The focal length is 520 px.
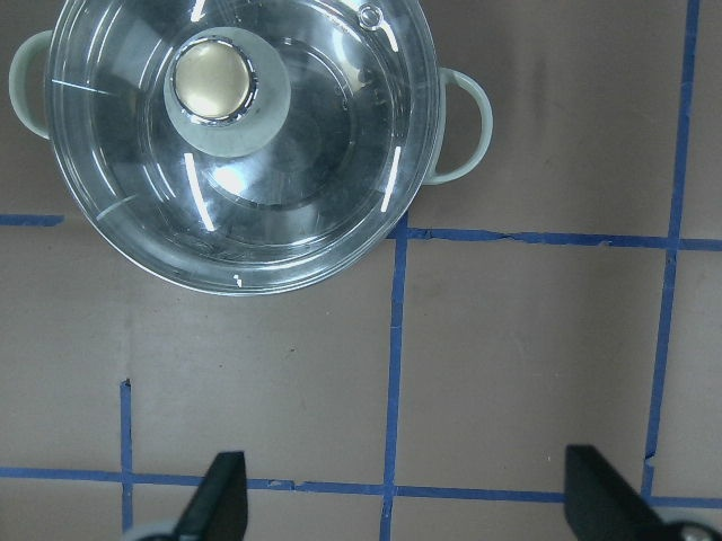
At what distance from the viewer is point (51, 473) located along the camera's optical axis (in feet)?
1.605

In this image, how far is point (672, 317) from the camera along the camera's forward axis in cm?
46.2

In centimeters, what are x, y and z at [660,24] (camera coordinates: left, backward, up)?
(-24.6, -43.5, 20.4)

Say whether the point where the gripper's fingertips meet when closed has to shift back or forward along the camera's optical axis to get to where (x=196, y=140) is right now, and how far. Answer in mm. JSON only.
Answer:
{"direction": "forward", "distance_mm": 113}

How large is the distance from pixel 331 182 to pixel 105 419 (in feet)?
1.005

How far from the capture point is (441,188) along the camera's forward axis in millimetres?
453

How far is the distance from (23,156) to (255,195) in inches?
8.70

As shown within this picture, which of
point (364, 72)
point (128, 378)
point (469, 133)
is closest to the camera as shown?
point (364, 72)

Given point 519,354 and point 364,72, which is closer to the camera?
point 364,72

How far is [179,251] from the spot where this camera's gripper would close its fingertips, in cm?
24.4

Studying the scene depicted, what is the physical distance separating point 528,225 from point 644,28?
0.190 meters

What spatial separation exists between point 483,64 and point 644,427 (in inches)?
13.99

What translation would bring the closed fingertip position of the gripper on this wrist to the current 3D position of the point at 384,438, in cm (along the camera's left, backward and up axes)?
(-0.4, -32.0, -9.8)

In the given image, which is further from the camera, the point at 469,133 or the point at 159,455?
the point at 159,455

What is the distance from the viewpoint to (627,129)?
1.461ft

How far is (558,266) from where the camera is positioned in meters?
0.459

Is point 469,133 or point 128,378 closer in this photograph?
point 469,133

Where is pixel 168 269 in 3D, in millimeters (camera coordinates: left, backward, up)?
(130, -340, -2)

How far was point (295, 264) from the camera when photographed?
13.72 inches

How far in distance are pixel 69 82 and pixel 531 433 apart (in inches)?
17.85

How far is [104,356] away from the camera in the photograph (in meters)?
0.476

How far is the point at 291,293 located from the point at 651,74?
36.2 centimetres

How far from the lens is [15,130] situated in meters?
0.456

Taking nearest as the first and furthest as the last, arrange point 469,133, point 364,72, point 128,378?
point 364,72
point 469,133
point 128,378

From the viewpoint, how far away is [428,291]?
46.4 centimetres

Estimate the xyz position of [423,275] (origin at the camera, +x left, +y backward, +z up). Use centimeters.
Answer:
(-4.9, -46.2, -0.8)

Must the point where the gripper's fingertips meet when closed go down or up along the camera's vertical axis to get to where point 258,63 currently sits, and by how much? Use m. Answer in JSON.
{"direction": "up", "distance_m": 0.163}
